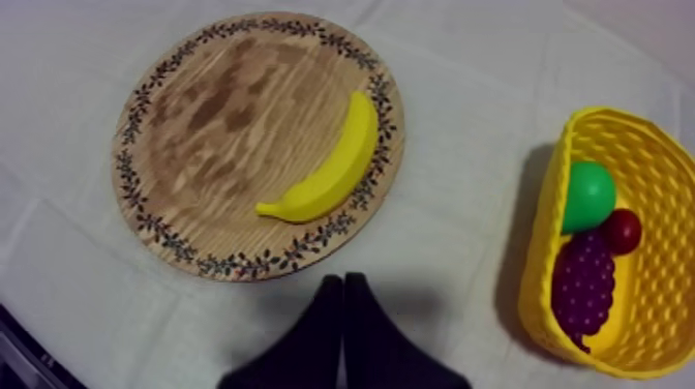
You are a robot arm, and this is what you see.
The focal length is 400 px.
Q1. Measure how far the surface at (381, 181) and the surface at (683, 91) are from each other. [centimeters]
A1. 49.2 cm.

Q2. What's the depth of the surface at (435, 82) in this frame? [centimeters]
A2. 41.6 cm.

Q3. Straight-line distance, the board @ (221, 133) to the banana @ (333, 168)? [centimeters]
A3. 13.4 cm.

